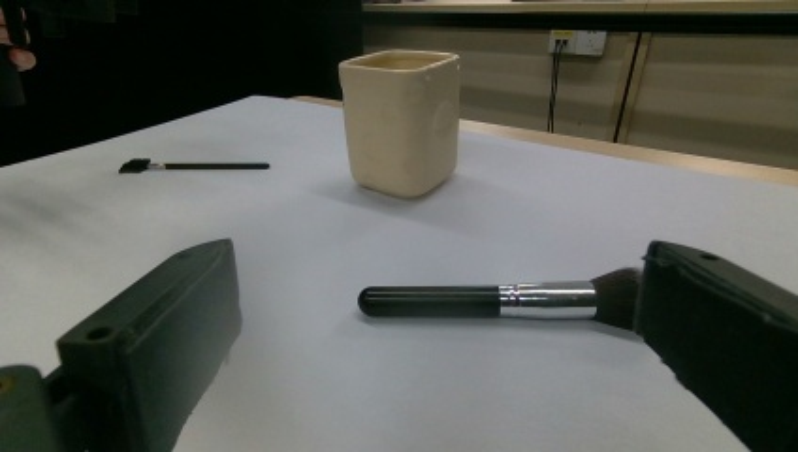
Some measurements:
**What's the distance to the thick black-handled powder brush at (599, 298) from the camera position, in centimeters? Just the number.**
21.5

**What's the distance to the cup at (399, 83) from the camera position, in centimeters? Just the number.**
29.8

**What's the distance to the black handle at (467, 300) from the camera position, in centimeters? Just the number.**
22.4

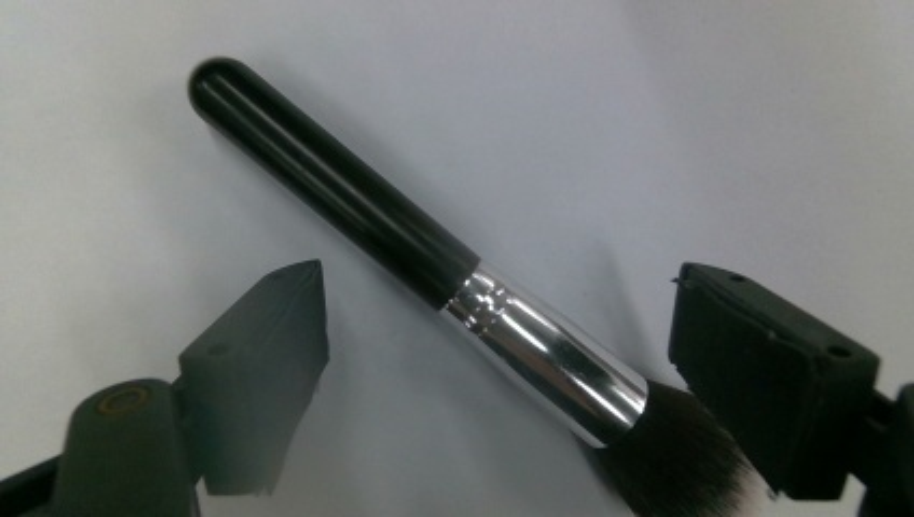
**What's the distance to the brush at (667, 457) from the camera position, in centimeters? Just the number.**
10.6

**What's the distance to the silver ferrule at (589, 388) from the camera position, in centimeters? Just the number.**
10.9

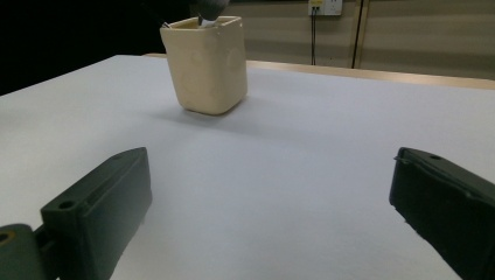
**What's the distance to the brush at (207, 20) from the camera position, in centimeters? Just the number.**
26.8

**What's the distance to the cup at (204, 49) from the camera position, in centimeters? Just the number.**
27.8

